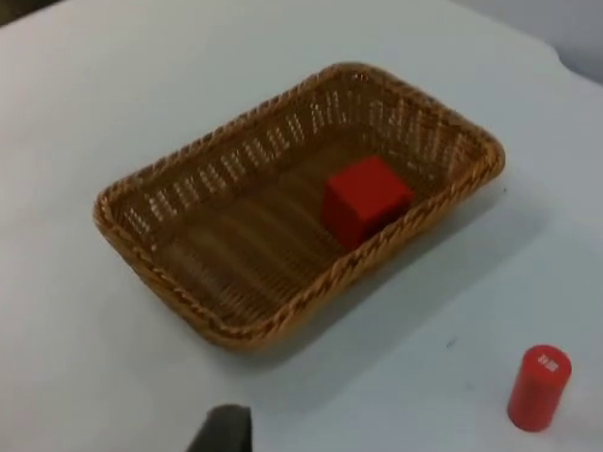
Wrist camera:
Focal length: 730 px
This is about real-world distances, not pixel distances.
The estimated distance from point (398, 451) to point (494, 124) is 14.6 inches.
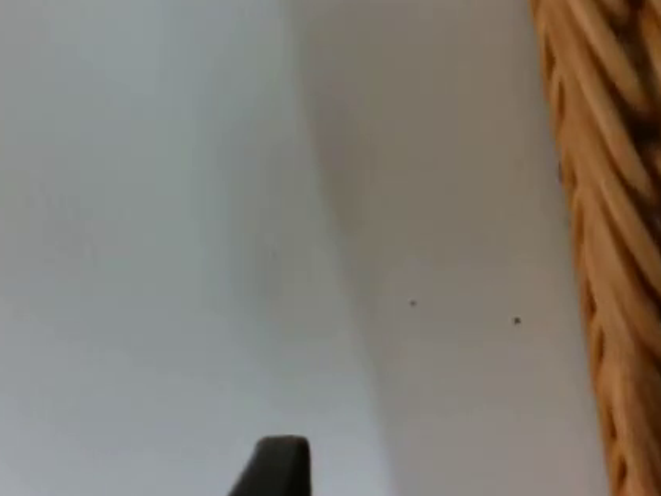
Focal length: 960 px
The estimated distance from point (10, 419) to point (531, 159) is 4.2 inches.
